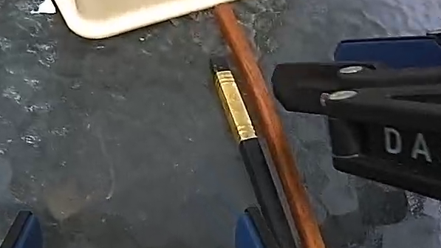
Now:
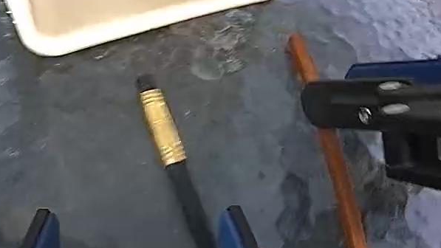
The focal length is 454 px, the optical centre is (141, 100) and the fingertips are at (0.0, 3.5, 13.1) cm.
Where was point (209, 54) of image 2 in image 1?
[247, 36]
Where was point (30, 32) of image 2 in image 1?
[74, 16]
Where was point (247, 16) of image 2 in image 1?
[281, 0]
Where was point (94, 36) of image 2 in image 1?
[138, 19]
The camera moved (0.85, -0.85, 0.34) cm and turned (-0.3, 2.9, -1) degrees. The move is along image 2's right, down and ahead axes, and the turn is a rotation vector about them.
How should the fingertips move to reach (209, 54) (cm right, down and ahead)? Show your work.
In image 1: (247, 36)
Lens distortion: small
Without the rotation = (247, 36) rotated by (0.3, -2.9, 1) degrees = (224, 36)
Shift in y = 36 - 54 = -18 px
Pixels from centre = 36 - 100 = -64 px
Depth = (focal length × move down - pixels from centre × move ahead) / shift = (454 × (-0.85) - (-64) × 0.34) / (-18) = (-385.9 - (-21.76)) / (-18) = -364.14 / (-18) = 20.2 cm
Right of the camera = (x - centre x) × depth / focal length = (209 - 141) × 20.2 / 454 = 3.0 cm
Down from the camera = (y - centre y) × depth / focal length = (54 - 100) × 20.2 / 454 = -2.0 cm
Offset = (right, down, depth) - fingertips = (3.0, -2.0, 20.2) - (0.0, 3.5, 13.1) = (3.0, -5.5, 7.1) cm
Between the fingers? no
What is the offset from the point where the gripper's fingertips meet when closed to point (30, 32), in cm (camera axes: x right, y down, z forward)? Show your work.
In image 1: (74, 16)
Lens distortion: small
Without the rotation = (74, 16) rotated by (0.3, -2.9, 1) degrees = (52, 11)
Shift in x = 52 - 30 = 22 px
Pixels from centre = 52 - 141 = -89 px
Depth = (focal length × move right - pixels from centre × move ahead) / shift = (454 × 0.85 - (-89) × 0.34) / 22 = (385.9 - (-30.26)) / 22 = 416.16 / 22 = 18.9 cm
Right of the camera = (x - centre x) × depth / focal length = (30 - 141) × 18.9 / 454 = -4.6 cm
Down from the camera = (y - centre y) × depth / focal length = (32 - 100) × 18.9 / 454 = -2.8 cm
Offset = (right, down, depth) - fingertips = (-4.6, -2.8, 18.9) - (0.0, 3.5, 13.1) = (-4.6, -6.3, 5.8) cm
Between the fingers? no
